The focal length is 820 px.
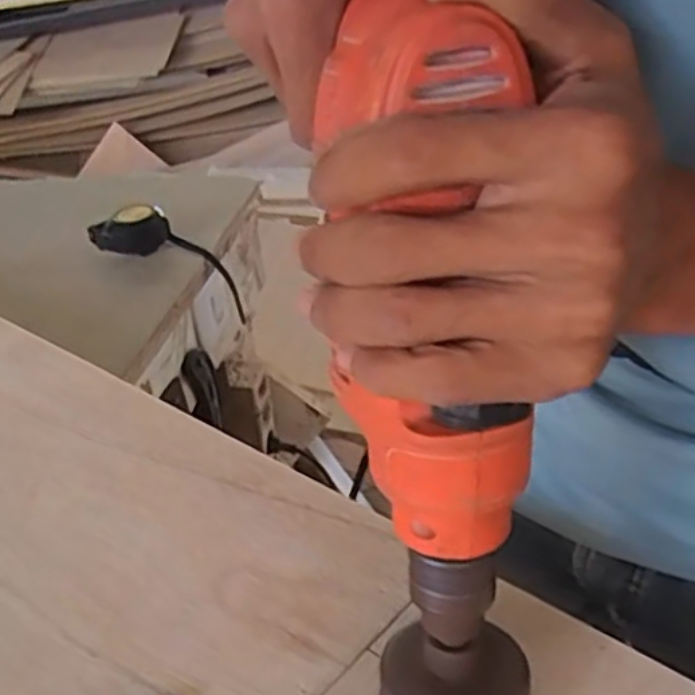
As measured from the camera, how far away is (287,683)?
14.24 inches

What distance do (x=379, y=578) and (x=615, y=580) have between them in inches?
6.43

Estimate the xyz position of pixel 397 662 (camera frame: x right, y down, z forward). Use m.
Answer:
(0.021, 0.135, 0.342)

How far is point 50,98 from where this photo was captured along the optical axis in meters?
2.305

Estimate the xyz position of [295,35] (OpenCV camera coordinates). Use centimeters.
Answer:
(-1.8, -10.5, 28.5)

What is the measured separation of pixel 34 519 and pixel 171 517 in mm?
87

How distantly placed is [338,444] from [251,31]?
103.0 cm

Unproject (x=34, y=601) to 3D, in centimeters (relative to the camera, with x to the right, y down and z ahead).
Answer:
(-16.6, 13.5, 41.1)

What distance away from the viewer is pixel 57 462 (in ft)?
1.661

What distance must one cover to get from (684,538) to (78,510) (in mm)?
340

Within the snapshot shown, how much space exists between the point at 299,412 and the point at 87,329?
47.1cm

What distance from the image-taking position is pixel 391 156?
218 mm

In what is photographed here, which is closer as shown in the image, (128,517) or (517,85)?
(517,85)

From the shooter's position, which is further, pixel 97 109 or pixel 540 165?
pixel 97 109

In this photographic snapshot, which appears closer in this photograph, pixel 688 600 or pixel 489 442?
pixel 489 442

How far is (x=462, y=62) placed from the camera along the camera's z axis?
0.229m

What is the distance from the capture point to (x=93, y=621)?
1.284ft

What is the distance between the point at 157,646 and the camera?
0.380 meters

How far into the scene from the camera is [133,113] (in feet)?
7.730

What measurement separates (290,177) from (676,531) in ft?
5.569

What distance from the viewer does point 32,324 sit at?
72.3 cm

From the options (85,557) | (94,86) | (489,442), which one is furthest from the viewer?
(94,86)

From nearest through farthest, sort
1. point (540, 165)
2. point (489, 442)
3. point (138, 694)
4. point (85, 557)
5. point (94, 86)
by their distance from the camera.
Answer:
point (540, 165), point (489, 442), point (138, 694), point (85, 557), point (94, 86)
